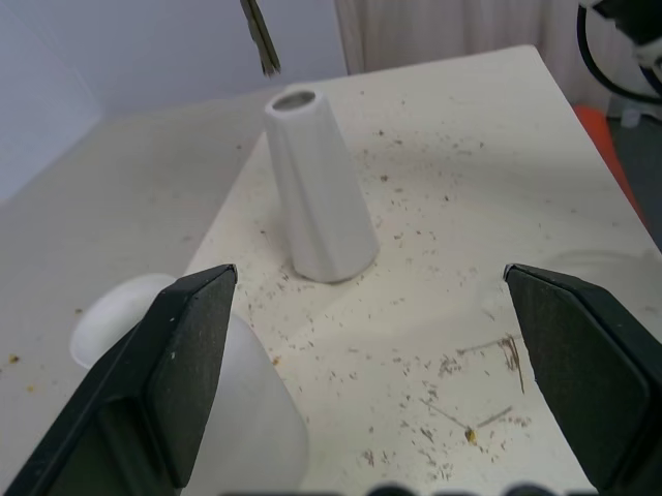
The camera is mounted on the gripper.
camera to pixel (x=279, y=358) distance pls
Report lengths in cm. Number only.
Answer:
28.7
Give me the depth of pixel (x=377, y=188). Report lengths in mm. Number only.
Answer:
417
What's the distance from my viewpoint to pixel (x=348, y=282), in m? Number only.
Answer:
0.327
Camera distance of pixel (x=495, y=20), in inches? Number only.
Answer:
37.4
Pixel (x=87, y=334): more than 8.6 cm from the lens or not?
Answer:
Yes
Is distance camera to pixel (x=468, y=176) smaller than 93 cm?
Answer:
Yes
